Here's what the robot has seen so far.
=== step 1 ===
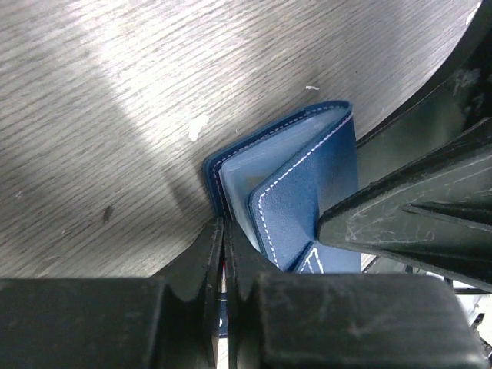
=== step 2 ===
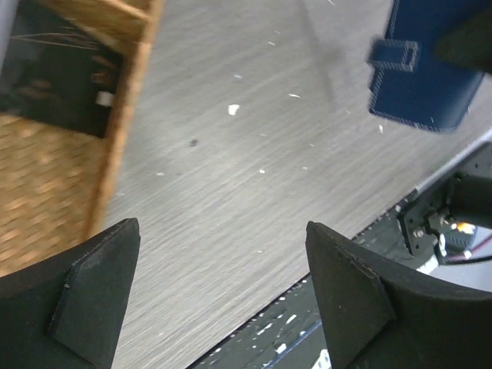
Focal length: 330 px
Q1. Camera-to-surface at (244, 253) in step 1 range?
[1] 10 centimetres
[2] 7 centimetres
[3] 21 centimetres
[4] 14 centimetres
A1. 1

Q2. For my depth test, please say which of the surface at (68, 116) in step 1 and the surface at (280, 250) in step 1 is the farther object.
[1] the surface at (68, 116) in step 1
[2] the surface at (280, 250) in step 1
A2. 2

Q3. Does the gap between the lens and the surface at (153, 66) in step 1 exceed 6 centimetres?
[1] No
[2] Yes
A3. 2

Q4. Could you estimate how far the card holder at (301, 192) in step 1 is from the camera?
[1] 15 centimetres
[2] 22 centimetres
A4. 1

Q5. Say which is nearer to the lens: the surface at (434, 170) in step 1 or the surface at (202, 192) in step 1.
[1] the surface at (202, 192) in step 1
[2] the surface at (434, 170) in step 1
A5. 2

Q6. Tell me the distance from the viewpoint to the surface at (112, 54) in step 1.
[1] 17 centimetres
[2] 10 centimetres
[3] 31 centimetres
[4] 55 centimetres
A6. 2

